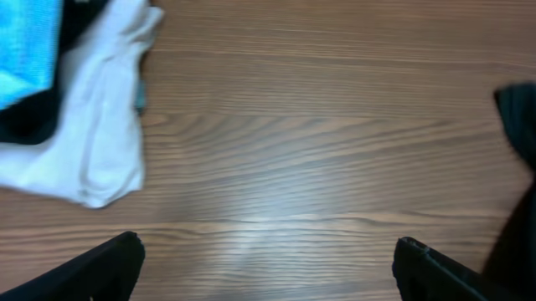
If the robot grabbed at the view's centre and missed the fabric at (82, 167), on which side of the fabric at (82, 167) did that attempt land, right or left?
Right
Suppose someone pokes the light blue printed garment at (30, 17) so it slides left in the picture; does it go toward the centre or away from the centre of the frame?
Away from the centre
